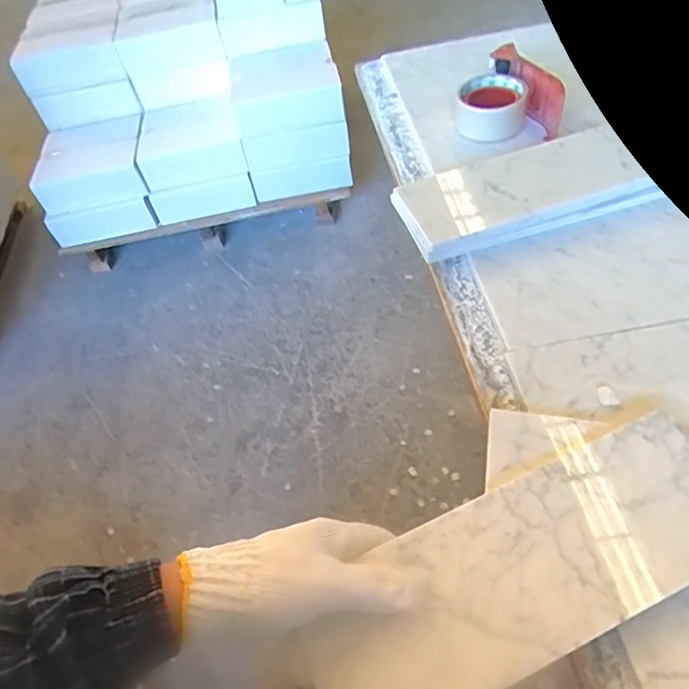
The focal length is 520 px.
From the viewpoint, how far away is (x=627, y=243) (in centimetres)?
50.9

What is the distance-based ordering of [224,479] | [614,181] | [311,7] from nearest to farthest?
1. [614,181]
2. [224,479]
3. [311,7]

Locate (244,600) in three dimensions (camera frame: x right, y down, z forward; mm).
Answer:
(-57, 146, 298)

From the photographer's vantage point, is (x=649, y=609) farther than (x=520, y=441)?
No

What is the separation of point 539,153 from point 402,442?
2.775 ft

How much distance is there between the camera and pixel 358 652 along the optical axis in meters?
0.315

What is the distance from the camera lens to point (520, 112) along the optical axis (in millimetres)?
613

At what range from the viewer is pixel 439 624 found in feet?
1.046

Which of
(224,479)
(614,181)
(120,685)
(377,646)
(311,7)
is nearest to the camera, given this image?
(120,685)

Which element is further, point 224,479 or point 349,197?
point 349,197

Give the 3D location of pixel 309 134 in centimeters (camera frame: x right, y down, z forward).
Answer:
(-9.8, -59.4, 147.3)

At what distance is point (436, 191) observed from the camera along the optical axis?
524mm

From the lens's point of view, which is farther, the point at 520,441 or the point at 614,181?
the point at 614,181

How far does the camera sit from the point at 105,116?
173.8 cm

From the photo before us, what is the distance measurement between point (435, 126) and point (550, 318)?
316 millimetres

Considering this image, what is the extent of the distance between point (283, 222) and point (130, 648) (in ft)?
5.046

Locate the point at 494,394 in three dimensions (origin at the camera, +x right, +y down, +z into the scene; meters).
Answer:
(0.128, 0.043, 0.444)

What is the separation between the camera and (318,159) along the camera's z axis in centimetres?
153.6

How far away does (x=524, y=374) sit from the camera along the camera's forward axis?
1.444ft

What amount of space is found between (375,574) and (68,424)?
4.412 ft

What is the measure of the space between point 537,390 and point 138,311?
1.530 m

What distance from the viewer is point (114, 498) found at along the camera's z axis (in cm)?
131.7

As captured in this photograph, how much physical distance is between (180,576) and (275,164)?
55.98 inches
